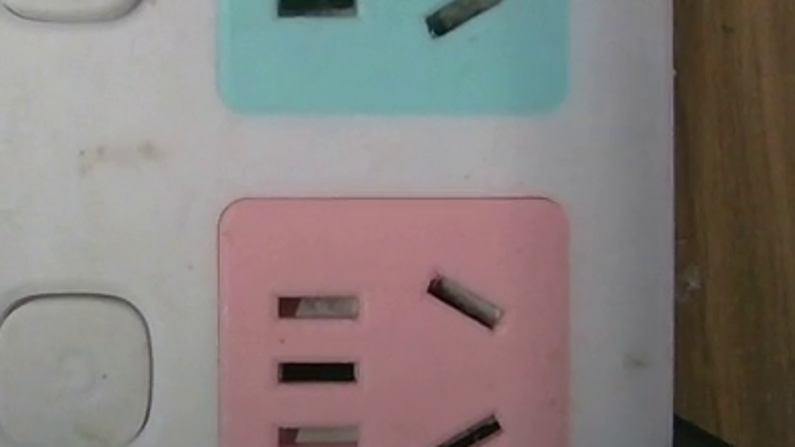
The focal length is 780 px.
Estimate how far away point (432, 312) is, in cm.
7.4
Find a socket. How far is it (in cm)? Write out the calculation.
Location: (392, 348)
Edges: (220, 372), (568, 372)
Size in pixels = 568 − 220 = 348 px
Real size ≈ 3.3 cm
Distance from the camera = focal length × real size / size in pixels = 780 × 3.3 / 348 = 7.4 cm
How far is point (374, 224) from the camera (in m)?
0.07
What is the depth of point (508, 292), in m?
0.07
